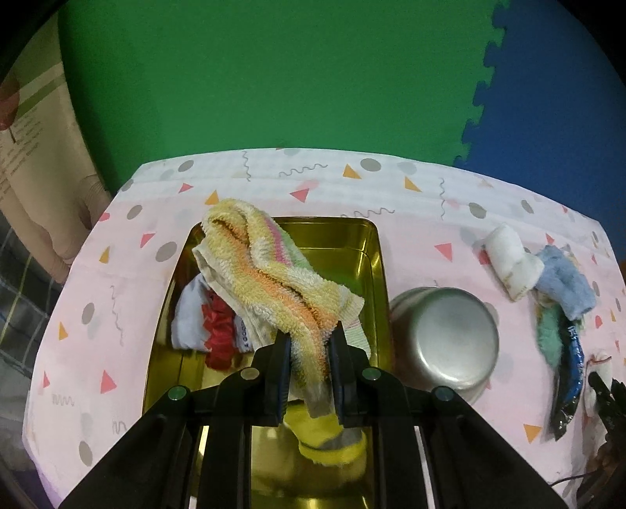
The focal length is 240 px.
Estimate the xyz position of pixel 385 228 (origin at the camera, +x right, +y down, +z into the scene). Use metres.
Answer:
(0.086, -0.043, 0.266)

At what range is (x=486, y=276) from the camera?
0.225 metres

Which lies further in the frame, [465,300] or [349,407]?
[465,300]

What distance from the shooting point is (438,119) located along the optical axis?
0.284 m

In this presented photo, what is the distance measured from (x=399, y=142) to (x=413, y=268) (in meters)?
0.222

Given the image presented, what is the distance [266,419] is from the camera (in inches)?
2.39

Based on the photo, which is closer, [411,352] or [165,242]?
[411,352]

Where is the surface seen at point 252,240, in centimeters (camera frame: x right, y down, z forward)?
(-3.0, -1.3, 12.0)

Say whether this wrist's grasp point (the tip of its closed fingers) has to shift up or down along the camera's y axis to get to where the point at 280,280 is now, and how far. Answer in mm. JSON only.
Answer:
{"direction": "up", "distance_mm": 28}

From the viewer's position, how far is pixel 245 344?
7.20 inches

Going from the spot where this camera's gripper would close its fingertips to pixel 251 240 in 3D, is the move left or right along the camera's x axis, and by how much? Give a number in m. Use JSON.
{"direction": "left", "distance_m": 0.030}

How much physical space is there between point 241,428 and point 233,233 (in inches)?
3.70

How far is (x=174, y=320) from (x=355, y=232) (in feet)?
0.595

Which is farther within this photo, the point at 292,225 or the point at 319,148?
the point at 319,148

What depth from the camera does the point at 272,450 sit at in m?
0.149

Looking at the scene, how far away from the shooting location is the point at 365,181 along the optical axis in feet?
1.018

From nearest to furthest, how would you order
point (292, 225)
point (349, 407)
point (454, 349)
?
point (349, 407) → point (454, 349) → point (292, 225)

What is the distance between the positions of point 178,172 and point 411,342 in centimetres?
42.3

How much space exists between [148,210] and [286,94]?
0.903 feet

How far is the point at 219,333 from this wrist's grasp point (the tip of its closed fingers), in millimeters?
92

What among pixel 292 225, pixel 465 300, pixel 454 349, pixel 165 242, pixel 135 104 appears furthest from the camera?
pixel 135 104

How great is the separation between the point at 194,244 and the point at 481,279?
0.307 m

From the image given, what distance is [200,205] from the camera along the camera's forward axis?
301mm

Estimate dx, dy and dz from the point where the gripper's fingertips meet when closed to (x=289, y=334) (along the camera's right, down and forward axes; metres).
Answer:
(-0.009, -0.005, -0.028)

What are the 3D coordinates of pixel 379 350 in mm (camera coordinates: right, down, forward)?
(49, 61, 164)

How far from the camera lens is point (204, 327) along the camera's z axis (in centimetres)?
18.3

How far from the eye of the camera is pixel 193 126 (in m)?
0.342
